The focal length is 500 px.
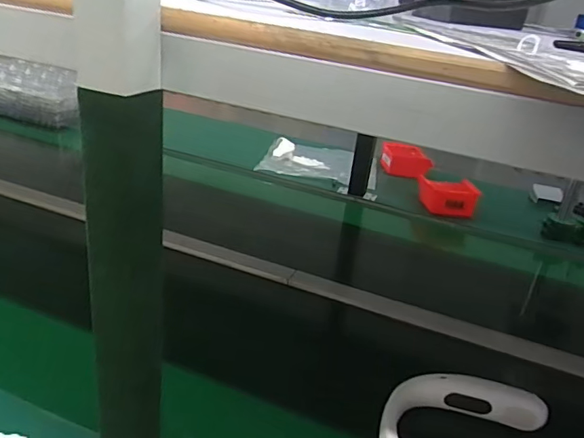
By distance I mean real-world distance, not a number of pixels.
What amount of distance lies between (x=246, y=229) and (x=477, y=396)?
1.061 metres

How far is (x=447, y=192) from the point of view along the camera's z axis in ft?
4.043

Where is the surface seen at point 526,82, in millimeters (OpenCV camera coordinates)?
(130, -76, 273)

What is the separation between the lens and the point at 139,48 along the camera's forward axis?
330 mm

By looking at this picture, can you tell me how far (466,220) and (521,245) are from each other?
0.486 ft

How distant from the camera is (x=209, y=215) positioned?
1660 millimetres

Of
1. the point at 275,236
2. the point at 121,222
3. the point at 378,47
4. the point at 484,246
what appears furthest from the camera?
the point at 275,236

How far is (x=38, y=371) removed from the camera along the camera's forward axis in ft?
2.337

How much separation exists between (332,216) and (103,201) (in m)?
1.024

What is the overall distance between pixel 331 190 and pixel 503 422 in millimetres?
785

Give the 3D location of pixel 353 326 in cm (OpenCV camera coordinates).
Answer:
(15.6, 27.2, 125.3)

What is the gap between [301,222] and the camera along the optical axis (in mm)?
1475

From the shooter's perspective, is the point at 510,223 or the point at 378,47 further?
the point at 510,223

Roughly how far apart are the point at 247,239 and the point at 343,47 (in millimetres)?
1330

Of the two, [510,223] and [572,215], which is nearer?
[572,215]

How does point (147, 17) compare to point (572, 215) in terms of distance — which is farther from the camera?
point (572, 215)

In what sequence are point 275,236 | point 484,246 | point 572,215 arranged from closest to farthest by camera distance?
point 572,215 < point 484,246 < point 275,236

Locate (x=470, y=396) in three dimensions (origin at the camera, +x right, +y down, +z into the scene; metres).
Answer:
(0.232, 0.231, 0.641)

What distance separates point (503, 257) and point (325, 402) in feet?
1.985

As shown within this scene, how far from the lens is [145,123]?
1.214 ft

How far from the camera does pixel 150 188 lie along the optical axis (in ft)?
1.295

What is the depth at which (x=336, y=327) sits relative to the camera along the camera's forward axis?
1.303 meters

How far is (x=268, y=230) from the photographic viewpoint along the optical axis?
1.560 metres
